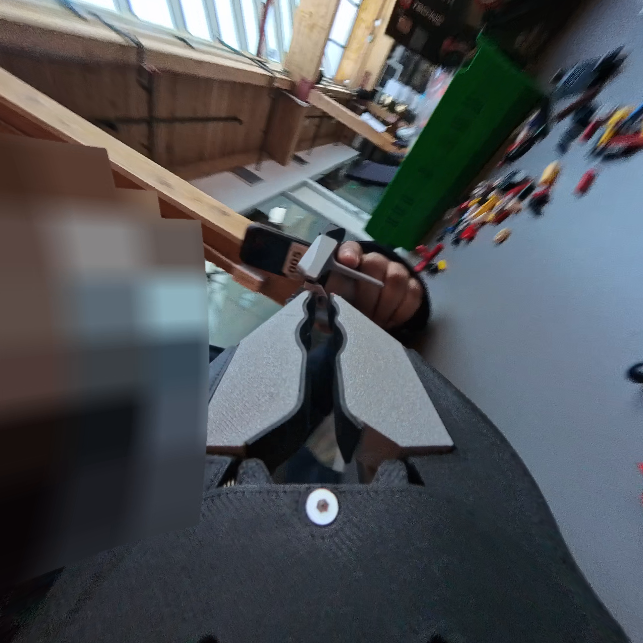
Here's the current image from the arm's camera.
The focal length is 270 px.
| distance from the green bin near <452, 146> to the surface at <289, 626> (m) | 0.487 |
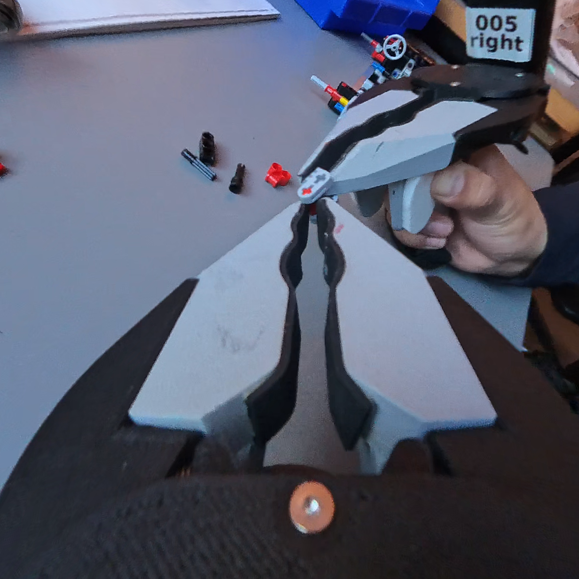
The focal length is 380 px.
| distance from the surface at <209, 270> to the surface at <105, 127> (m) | 0.164 |
